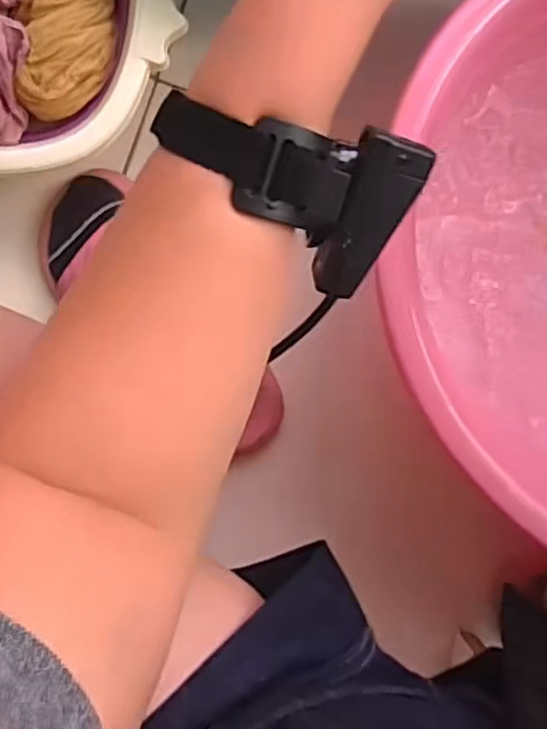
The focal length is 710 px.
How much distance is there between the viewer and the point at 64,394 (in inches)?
9.80

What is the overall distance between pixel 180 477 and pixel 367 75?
1.363 feet

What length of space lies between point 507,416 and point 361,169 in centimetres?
34.1

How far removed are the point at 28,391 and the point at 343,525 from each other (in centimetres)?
41.1

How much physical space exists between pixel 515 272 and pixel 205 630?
1.241ft

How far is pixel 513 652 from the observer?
396mm

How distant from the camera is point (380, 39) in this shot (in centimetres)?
54.1

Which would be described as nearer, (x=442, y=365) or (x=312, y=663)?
(x=312, y=663)

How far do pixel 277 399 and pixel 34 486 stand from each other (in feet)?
1.280

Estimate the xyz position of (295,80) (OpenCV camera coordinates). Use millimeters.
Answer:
(8, -103, 242)

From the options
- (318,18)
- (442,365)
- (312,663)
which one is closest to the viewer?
(318,18)

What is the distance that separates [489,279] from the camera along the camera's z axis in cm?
57.4

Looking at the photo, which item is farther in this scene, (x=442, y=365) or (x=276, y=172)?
(x=442, y=365)

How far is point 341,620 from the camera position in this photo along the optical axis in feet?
1.304

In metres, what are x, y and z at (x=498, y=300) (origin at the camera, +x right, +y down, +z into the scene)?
(0.177, -0.055, 0.575)

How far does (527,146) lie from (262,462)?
0.340 m

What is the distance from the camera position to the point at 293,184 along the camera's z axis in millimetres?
251

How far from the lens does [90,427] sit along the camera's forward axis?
245 millimetres

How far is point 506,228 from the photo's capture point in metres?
0.573

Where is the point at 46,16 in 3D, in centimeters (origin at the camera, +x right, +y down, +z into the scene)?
(-17.1, -26.2, 48.5)

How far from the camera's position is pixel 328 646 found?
0.377 meters

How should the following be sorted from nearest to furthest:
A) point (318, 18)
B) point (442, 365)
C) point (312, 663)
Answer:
point (318, 18), point (312, 663), point (442, 365)
